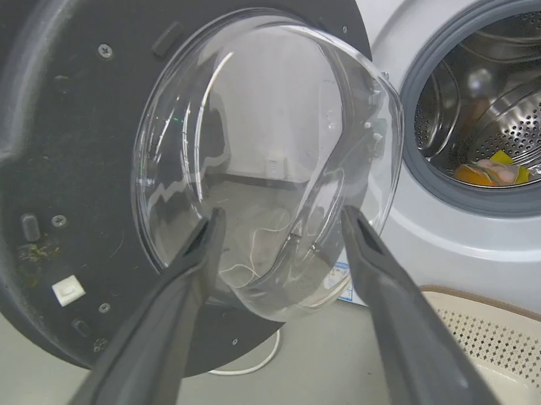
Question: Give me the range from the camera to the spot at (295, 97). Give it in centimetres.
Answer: 26.3 centimetres

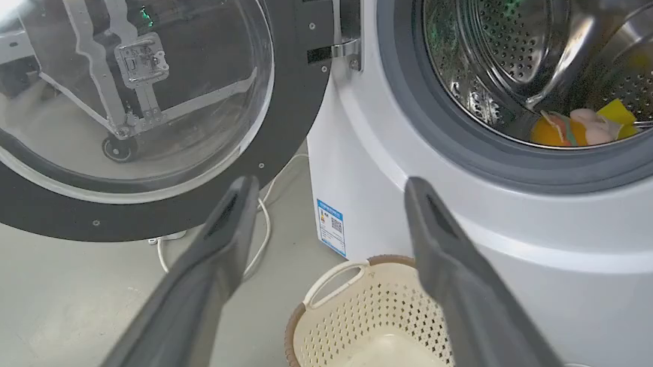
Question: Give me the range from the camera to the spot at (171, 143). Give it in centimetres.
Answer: 37.8 centimetres

